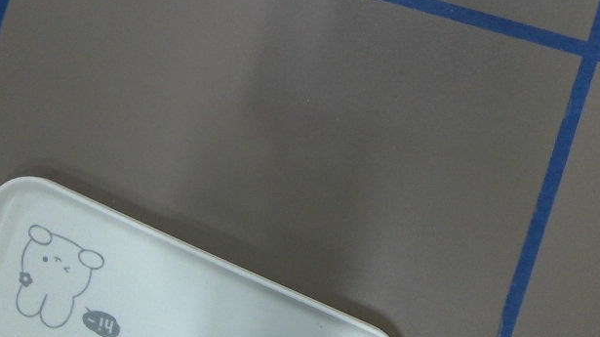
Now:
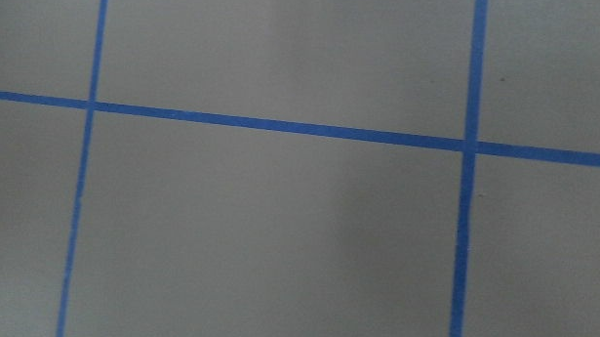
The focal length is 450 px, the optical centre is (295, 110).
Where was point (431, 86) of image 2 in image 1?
out of view
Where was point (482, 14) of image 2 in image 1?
out of view
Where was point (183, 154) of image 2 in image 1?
out of view
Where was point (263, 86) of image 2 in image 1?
out of view
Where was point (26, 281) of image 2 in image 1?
out of view
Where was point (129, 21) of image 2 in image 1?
out of view
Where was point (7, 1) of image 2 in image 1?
out of view
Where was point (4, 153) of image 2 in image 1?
out of view
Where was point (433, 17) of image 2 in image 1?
out of view
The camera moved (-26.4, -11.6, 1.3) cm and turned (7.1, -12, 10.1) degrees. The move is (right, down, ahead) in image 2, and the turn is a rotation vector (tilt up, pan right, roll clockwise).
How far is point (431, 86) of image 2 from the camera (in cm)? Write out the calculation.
In image 1: out of view, so can't triangulate
Depth ≈ 37.7 cm
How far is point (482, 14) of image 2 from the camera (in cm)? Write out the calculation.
In image 1: out of view, so can't triangulate
Depth ≈ 37.1 cm
